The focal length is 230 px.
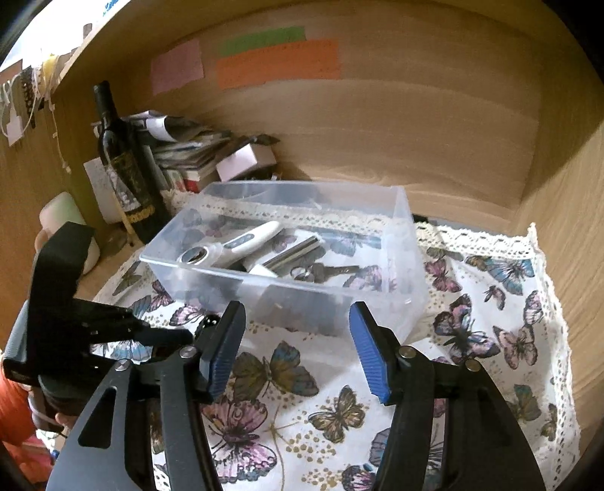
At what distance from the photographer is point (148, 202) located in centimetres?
31.0

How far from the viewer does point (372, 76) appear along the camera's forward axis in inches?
9.39

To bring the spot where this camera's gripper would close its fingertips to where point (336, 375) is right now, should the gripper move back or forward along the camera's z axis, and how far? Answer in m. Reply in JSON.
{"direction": "forward", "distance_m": 0.042}

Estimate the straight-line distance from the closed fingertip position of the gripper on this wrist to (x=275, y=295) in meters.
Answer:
0.05

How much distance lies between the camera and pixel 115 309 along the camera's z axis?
0.17 m

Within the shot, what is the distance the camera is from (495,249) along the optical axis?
0.764ft

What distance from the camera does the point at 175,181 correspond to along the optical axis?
332 mm

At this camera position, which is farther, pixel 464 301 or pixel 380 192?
pixel 380 192

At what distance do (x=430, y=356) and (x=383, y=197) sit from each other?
184 millimetres

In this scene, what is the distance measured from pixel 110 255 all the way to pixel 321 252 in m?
0.39

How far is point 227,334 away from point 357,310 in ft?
0.20

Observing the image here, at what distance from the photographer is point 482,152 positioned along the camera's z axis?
237 millimetres

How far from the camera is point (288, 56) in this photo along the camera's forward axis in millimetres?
251

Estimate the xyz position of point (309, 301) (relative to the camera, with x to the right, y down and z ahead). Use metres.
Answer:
(0.009, 0.037, 0.166)

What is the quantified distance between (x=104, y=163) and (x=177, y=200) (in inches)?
5.84

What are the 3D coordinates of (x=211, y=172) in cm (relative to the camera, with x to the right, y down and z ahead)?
(-13.4, -12.4, 33.8)

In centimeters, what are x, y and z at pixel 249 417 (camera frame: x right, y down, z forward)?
(-3.7, 13.2, 14.8)

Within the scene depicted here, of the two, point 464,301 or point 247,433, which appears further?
point 464,301

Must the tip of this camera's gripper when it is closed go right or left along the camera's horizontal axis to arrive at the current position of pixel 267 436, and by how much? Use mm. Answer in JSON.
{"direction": "left", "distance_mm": 23}

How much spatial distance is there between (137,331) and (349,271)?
22.5 cm

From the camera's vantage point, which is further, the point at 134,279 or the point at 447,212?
the point at 447,212

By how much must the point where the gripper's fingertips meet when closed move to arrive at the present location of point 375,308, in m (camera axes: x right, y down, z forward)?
(0.053, 0.003, 0.022)

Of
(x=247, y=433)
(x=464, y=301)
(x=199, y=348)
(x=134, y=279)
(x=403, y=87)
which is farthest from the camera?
(x=134, y=279)

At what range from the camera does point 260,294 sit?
0.578ft

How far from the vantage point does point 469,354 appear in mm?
158

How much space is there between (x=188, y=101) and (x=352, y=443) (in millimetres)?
541

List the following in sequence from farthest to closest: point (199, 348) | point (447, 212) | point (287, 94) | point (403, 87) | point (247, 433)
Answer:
point (447, 212), point (287, 94), point (403, 87), point (247, 433), point (199, 348)
